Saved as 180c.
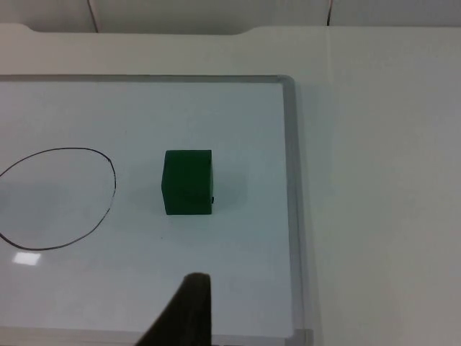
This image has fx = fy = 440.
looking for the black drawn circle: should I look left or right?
left
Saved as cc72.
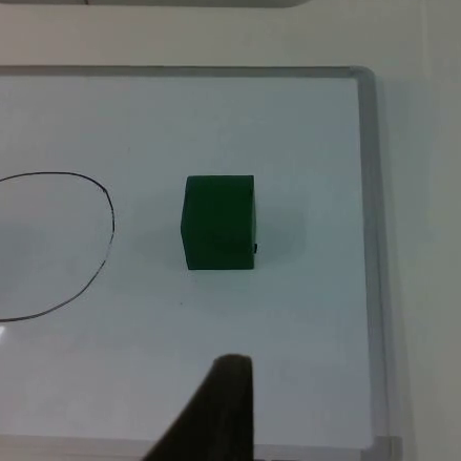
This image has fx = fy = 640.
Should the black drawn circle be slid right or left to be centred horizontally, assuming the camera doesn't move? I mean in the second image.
right
